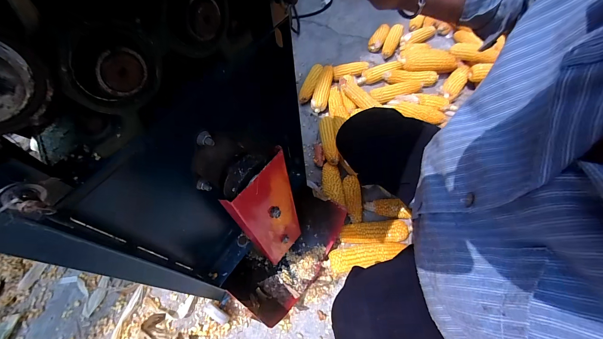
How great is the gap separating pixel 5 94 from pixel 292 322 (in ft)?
2.165

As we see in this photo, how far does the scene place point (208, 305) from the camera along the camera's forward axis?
0.603 metres

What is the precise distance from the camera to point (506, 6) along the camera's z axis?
0.301m

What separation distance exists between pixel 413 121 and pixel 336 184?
0.285 m

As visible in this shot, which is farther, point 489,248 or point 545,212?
point 489,248

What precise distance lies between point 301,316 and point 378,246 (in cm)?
25.7

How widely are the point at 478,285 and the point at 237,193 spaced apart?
23.3cm

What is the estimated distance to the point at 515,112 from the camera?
0.225m

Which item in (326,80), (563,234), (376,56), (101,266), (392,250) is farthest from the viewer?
(376,56)

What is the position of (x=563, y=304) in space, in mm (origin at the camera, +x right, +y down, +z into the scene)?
(159, 82, 156)

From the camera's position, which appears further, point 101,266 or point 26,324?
point 26,324

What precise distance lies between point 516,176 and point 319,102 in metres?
0.799

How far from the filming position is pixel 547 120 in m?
0.191

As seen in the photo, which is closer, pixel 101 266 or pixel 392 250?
pixel 101 266

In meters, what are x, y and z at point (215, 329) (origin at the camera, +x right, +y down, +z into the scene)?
(-0.209, 0.389, 0.625)

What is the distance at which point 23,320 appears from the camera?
2.195 ft

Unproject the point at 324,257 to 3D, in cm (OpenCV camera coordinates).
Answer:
(5.8, 22.4, 65.9)

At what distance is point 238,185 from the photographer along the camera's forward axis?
0.286 metres

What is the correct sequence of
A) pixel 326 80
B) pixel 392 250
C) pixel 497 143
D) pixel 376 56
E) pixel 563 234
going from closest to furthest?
pixel 563 234
pixel 497 143
pixel 392 250
pixel 326 80
pixel 376 56

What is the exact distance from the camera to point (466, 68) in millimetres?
992

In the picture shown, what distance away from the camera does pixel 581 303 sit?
151 millimetres

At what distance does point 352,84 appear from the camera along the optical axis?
0.907m

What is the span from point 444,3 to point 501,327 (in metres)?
0.329
